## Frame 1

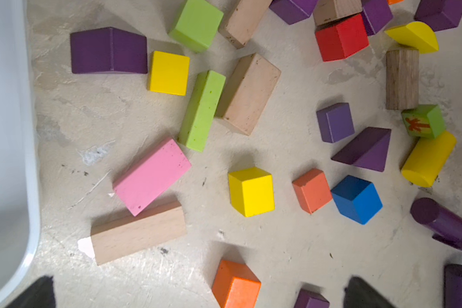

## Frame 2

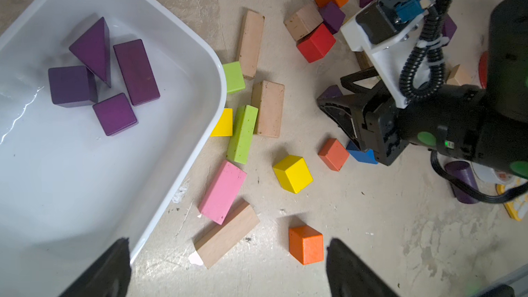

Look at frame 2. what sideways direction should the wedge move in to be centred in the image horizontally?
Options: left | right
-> right
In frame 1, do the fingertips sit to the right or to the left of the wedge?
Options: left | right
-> right
